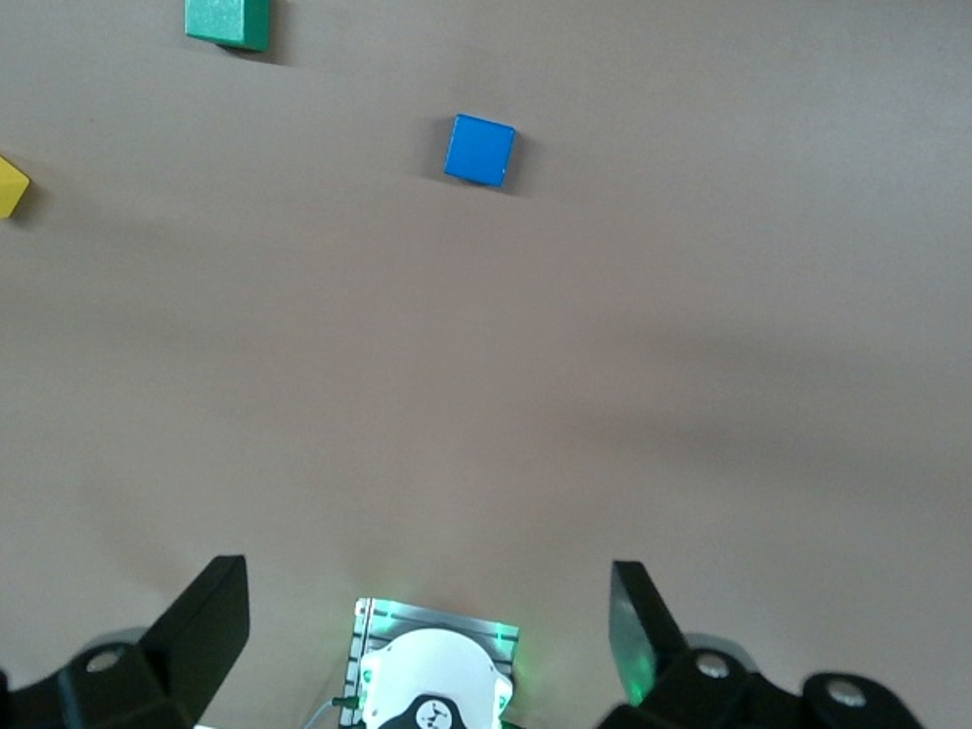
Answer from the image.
> In gripper coordinates, how is the blue block offset from the fingertips?
That's 1.9 centimetres to the right, 18.3 centimetres up and 37.0 centimetres forward.
